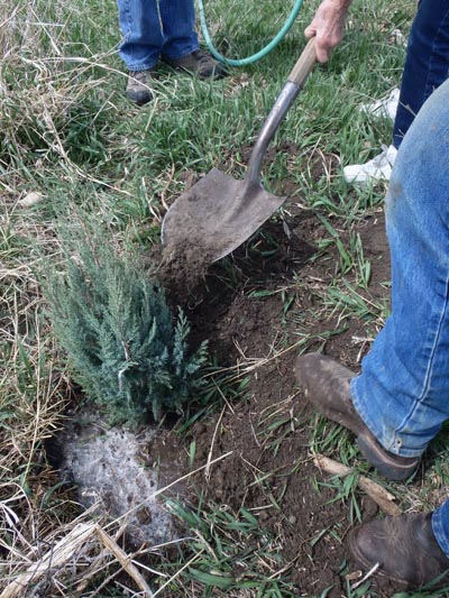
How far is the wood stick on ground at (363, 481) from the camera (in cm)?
177.1
